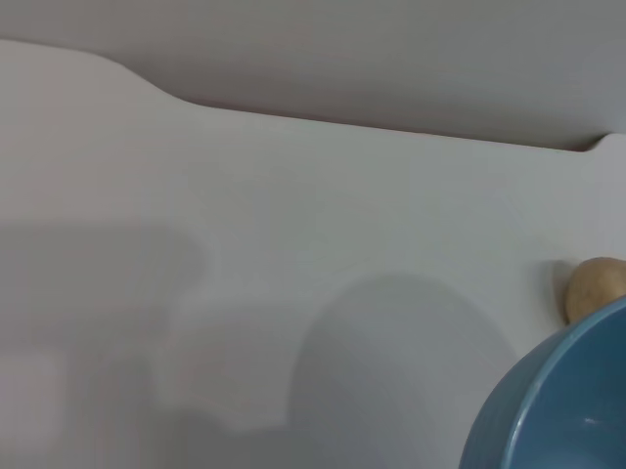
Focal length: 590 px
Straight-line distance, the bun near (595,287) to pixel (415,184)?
Roughly 12cm in a straight line.
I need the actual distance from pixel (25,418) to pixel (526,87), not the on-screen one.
~35cm
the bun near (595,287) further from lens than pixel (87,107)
yes
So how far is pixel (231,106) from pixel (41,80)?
Estimated: 11cm.
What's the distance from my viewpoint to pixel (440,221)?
36cm from the camera.
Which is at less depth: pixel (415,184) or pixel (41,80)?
Pixel (41,80) is in front.
